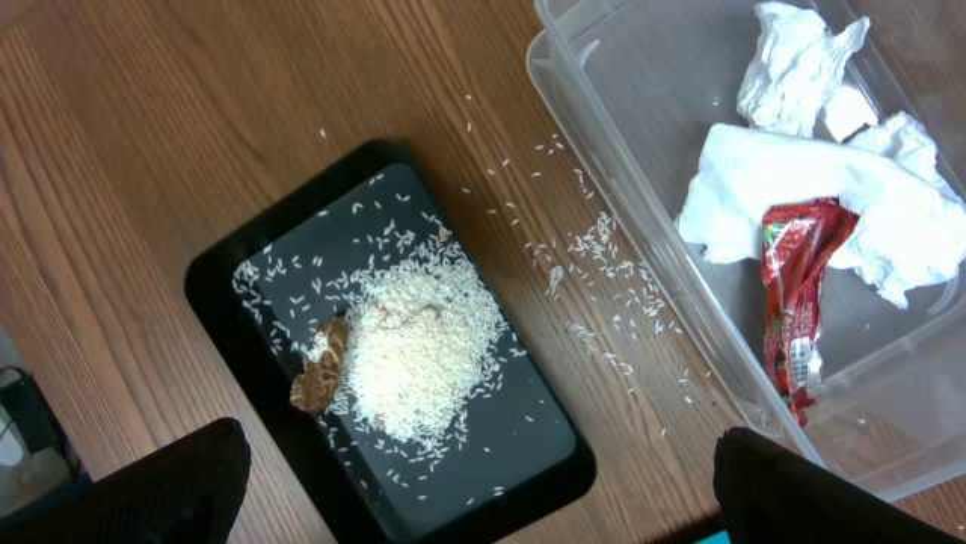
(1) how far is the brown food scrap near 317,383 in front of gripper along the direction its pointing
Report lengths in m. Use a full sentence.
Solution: The fingertips would come level with the brown food scrap near 317,383 after a forward move of 0.207 metres.
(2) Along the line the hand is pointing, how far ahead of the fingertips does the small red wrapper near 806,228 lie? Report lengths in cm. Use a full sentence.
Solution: The small red wrapper near 806,228 lies ahead of the gripper tips, along the gripper axis, by 20.7 centimetres.
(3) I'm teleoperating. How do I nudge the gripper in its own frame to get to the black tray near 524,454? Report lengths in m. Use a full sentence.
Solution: The TCP reaches the black tray near 524,454 after a tool-frame translation of 0.029 metres right, 0.205 metres down and 0.195 metres forward.
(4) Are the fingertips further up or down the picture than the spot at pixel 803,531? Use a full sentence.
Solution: The fingertips are further up in the picture.
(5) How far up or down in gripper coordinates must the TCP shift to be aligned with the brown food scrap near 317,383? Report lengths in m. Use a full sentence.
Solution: The TCP, moving up or down in the gripper's frame to center on the brown food scrap near 317,383, needs to go 0.150 metres down.
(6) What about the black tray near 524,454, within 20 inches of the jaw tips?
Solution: Yep
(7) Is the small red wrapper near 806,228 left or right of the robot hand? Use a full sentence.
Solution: To bring the tool in line with the small red wrapper near 806,228, nudge it right.
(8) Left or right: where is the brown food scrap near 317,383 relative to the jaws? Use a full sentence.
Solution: With respect to the fingers, the brown food scrap near 317,383 is located on the left.
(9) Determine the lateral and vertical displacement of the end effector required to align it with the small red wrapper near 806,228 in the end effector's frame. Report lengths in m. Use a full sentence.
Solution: In the gripper frame, pointing the fingers straight at the small red wrapper near 806,228 calls for a shift of 0.195 metres right and 0.033 metres down.
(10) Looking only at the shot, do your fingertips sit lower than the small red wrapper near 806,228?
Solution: Yep.
